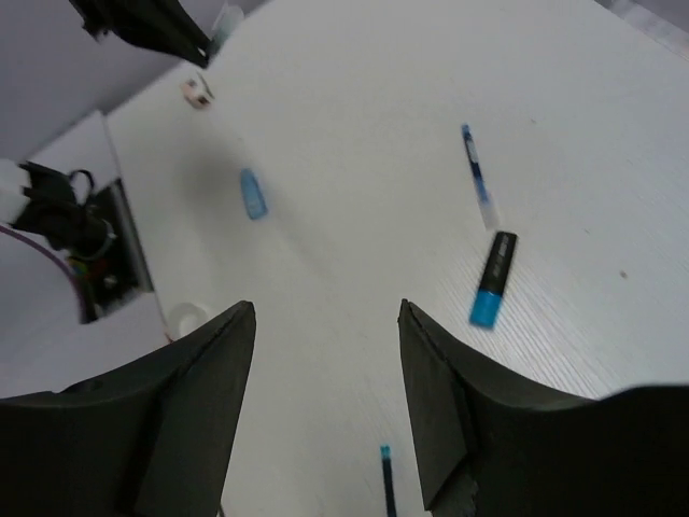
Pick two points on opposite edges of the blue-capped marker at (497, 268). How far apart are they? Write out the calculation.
Real span: about 10.6 cm
Edge pixels: (480, 325), (508, 232)
Span in the image = sqrt((508 - 480)^2 + (325 - 232)^2) = 97 px
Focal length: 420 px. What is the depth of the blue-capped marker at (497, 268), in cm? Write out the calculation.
Depth = focal length * real span / span in the image = 420 * 10.6 / 97 = 45.9 cm
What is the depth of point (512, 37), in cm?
55.5
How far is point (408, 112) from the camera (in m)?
0.563
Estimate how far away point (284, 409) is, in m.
0.469
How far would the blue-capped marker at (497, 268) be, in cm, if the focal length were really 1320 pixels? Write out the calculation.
Depth = focal length * real span / span in the image = 1320 * 10.6 / 97 = 144.2 cm
